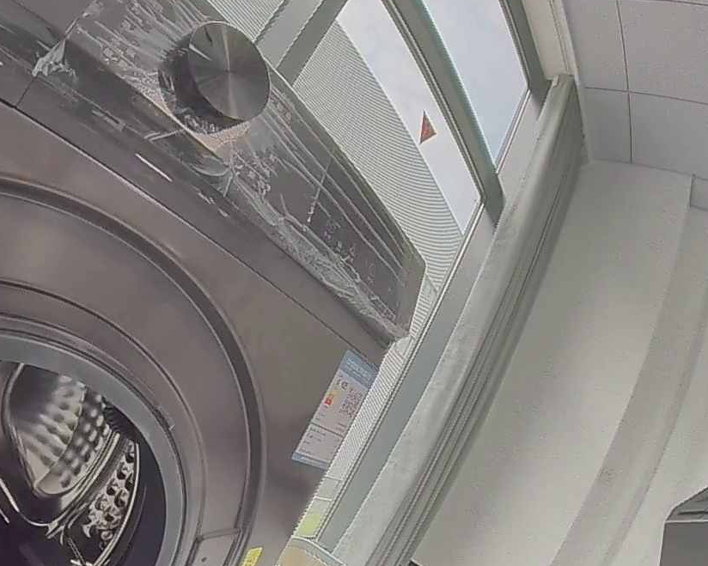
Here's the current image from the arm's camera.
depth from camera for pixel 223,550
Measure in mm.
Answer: Roughly 328 millimetres.
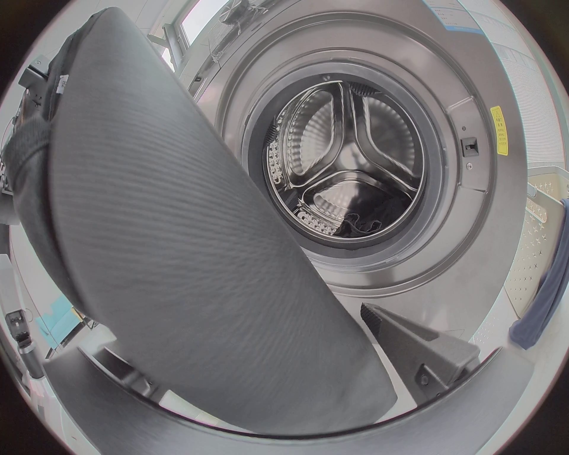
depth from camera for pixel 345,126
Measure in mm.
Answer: Roughly 371 millimetres.
